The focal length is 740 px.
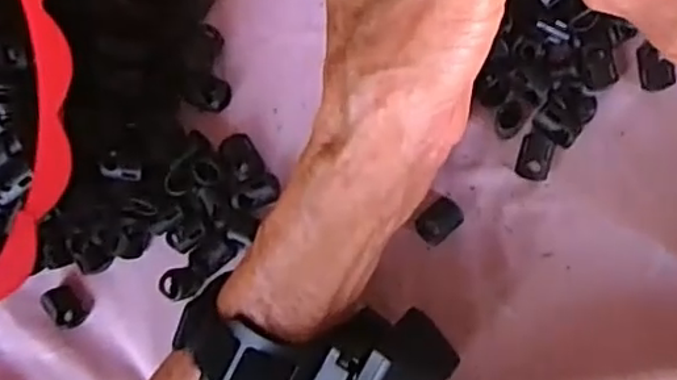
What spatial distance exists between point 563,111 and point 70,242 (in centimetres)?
22.5

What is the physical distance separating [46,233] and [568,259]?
0.23 meters

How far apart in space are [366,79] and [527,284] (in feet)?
0.46

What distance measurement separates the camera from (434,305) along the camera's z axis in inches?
12.49

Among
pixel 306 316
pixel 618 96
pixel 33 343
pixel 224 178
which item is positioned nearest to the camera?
pixel 306 316

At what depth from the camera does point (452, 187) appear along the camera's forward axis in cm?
31.5

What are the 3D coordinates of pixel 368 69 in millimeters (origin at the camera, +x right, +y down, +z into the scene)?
(9, -35, 213)

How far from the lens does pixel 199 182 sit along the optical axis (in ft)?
1.07

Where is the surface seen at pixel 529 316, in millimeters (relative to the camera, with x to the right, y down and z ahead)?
(82, 54, 308)

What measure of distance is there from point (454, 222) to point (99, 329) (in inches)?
6.79

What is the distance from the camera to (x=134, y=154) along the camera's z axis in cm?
32.6

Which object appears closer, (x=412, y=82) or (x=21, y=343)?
(x=412, y=82)

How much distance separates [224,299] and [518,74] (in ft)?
0.48

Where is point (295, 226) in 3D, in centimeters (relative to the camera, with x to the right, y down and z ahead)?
(-1.4, 1.2, 24.1)

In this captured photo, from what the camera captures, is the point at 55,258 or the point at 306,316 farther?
the point at 55,258

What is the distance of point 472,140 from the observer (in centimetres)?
31.3

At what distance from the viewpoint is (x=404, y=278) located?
1.046 feet

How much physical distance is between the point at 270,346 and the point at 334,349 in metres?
0.03

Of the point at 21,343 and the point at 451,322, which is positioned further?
the point at 21,343

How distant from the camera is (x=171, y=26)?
13.11 inches

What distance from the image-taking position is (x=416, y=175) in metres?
0.24

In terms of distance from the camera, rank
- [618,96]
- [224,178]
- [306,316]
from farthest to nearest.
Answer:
[224,178] > [618,96] > [306,316]

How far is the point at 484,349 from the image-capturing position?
0.31 metres
